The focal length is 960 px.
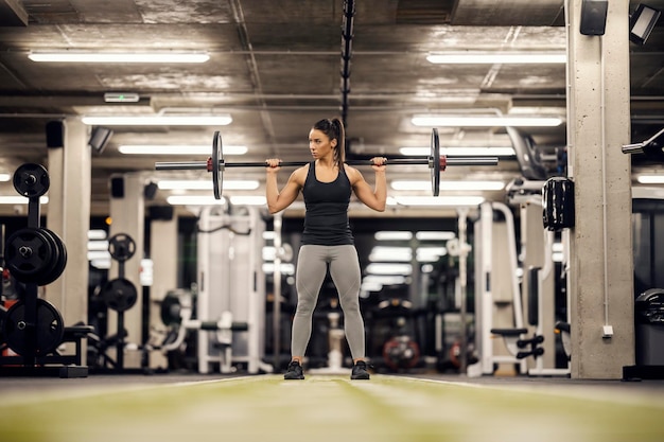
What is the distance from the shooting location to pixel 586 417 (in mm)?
2262

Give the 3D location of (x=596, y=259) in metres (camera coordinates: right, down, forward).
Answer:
(1.62, 0.23, 5.86)

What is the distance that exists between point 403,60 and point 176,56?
2295mm

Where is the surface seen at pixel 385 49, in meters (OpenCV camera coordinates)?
(0.52, -1.68, 9.38)

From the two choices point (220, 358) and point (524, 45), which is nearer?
point (524, 45)

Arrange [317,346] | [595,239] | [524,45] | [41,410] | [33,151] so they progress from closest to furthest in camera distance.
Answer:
[41,410]
[595,239]
[524,45]
[33,151]
[317,346]

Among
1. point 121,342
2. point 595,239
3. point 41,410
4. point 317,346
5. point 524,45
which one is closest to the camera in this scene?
point 41,410

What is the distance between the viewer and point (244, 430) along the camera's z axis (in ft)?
6.36

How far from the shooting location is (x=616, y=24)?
608cm

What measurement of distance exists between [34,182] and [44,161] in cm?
865

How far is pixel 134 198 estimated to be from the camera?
50.2ft

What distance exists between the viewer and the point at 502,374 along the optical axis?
13906 millimetres

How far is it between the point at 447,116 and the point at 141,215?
5.83 meters

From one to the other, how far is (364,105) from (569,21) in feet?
18.1

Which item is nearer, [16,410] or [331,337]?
[16,410]

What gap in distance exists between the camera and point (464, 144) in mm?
13422

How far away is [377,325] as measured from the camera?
63.5 feet

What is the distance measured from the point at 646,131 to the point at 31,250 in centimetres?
861

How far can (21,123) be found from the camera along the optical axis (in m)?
12.6

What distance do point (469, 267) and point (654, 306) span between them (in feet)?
45.6

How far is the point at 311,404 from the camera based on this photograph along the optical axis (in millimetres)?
2791

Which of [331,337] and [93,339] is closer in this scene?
[93,339]

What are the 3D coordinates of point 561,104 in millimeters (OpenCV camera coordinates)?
(2709, -1377, 11289)
